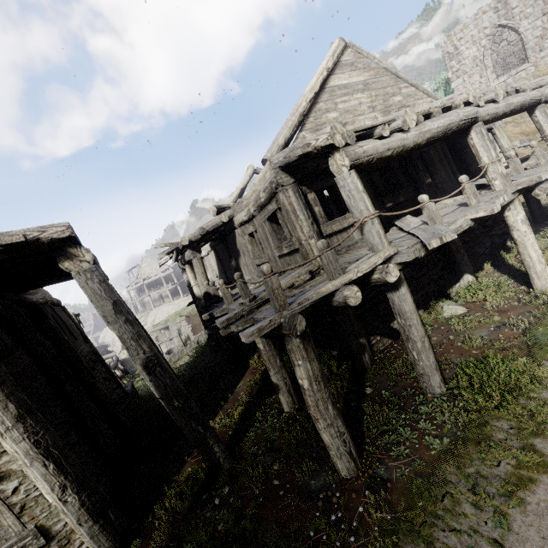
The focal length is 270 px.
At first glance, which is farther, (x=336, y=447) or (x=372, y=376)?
(x=372, y=376)

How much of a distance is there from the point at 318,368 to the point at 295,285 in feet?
8.46

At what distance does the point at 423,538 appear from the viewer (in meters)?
3.18

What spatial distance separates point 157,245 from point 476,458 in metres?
11.2

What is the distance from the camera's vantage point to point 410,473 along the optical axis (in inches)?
158

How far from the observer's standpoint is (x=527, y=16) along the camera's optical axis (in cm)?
1582

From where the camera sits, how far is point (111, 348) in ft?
147

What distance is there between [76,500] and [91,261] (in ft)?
13.0

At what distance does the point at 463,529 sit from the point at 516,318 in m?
5.00

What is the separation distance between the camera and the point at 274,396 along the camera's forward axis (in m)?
7.48

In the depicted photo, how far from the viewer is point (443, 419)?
4617 millimetres

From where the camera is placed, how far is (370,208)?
5.24 metres

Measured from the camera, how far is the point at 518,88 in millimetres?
8688

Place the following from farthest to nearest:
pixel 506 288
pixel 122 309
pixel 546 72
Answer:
pixel 546 72, pixel 506 288, pixel 122 309

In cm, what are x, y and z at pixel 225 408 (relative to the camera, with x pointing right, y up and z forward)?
(-139, -385, 786)

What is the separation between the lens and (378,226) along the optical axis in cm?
522

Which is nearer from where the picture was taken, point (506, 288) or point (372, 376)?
point (372, 376)

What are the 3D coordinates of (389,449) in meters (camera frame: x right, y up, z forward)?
(1.90, -2.90, 4.53)

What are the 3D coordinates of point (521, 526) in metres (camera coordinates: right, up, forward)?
(2.60, -2.64, 2.87)

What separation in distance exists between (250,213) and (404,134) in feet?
16.9

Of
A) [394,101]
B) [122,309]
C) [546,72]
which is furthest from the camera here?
[546,72]

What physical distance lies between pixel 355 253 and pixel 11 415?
721 centimetres

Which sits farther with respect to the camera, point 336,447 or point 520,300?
point 520,300
